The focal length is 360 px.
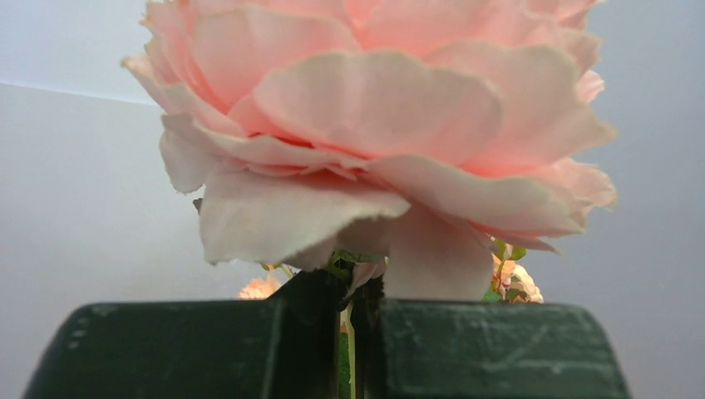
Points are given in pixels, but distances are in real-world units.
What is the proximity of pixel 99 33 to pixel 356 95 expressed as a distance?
42.3cm

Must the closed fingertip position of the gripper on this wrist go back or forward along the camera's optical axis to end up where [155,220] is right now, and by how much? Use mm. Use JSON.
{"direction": "forward", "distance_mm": 275}

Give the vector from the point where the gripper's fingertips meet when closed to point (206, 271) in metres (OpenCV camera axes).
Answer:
(-0.193, 0.078, 0.333)

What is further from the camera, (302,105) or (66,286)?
(66,286)

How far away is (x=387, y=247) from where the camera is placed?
0.240 feet

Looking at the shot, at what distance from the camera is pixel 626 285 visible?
0.56 metres

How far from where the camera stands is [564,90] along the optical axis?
6.3cm

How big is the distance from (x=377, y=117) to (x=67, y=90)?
0.41 metres

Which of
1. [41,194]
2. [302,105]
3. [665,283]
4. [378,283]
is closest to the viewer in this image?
[302,105]

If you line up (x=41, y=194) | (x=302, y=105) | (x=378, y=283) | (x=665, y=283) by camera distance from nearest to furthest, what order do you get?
(x=302, y=105), (x=378, y=283), (x=41, y=194), (x=665, y=283)

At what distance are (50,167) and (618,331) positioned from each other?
794 mm

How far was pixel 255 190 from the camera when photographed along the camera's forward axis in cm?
6.7

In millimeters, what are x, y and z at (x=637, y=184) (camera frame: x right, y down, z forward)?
(444, -25, 553)

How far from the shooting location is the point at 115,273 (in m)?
0.40

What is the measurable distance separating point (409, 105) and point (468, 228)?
0.096 ft

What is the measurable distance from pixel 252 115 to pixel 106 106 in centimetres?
39.9

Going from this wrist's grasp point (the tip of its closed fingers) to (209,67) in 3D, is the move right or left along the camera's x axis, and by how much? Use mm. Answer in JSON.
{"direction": "left", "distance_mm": 23}

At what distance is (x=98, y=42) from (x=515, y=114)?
0.44m

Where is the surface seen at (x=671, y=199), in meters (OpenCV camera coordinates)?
(0.475, 0.000, 0.528)

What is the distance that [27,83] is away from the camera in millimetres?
325

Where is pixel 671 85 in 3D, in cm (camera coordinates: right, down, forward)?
(47.4, -17.1, 52.8)

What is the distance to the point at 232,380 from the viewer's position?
0.03m

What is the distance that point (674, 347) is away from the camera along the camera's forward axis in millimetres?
530

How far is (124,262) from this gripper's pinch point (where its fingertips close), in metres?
0.37

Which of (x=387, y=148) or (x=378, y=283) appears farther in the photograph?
(x=378, y=283)

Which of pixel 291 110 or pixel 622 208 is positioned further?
pixel 622 208

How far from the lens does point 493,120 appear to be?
61 millimetres
